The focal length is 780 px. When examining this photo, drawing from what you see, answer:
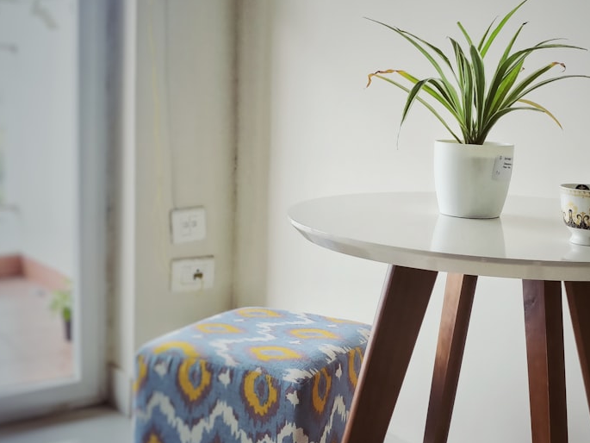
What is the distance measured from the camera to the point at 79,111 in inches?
81.5

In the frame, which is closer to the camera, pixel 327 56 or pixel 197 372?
pixel 197 372

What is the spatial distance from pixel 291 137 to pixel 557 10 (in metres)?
0.81

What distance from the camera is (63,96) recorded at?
2.12 meters

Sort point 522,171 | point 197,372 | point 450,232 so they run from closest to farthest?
1. point 450,232
2. point 197,372
3. point 522,171

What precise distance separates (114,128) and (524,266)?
148 centimetres

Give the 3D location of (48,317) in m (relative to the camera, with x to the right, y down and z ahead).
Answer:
(-0.71, 0.28, 2.29)

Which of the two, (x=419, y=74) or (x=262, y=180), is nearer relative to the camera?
(x=419, y=74)

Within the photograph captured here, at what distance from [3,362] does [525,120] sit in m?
1.50

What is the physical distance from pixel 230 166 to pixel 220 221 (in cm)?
16

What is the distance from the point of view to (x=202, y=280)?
219 cm

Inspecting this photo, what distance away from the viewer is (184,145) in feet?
6.91

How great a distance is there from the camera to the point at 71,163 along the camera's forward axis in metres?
2.11

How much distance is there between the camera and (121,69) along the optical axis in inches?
81.2

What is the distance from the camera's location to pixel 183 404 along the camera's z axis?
3.99ft

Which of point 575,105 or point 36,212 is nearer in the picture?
point 575,105

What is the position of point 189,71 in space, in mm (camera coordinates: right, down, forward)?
(-274, -394, 2093)

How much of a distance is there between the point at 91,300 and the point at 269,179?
0.58 metres

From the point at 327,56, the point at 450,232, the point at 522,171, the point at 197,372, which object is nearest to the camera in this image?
the point at 450,232

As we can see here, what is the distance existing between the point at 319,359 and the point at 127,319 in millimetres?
1030

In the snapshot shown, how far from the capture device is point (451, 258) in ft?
2.83

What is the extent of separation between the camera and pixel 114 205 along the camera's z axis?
2129 millimetres

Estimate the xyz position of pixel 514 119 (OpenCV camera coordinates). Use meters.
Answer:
(0.42, -0.19, 1.46)
